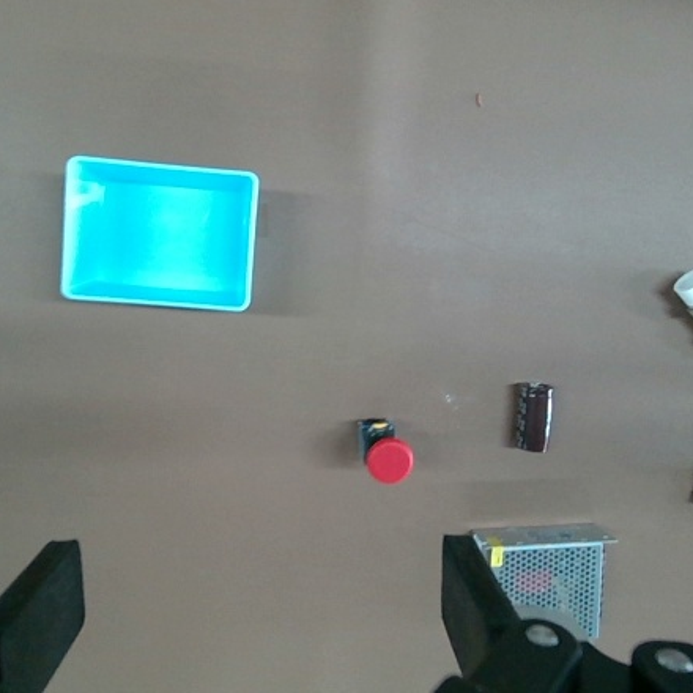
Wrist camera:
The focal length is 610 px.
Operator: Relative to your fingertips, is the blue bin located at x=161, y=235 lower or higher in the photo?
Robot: higher
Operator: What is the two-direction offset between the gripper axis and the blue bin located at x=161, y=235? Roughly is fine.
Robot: left 0.12 metres / up 0.11 metres
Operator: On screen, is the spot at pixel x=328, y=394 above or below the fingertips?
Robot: above
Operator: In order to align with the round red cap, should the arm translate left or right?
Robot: right
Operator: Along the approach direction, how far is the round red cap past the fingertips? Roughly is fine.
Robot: 0.33 metres
